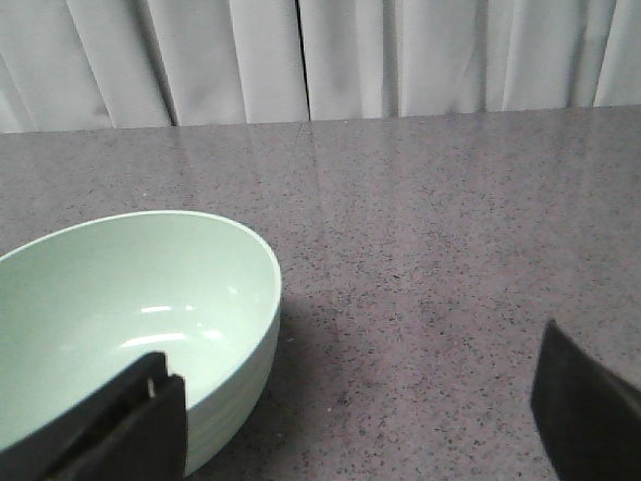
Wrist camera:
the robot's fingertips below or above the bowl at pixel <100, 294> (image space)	below
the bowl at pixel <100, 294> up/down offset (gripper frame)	9.9 cm down
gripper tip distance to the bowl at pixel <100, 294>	31.7 cm
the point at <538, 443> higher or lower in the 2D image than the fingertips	lower
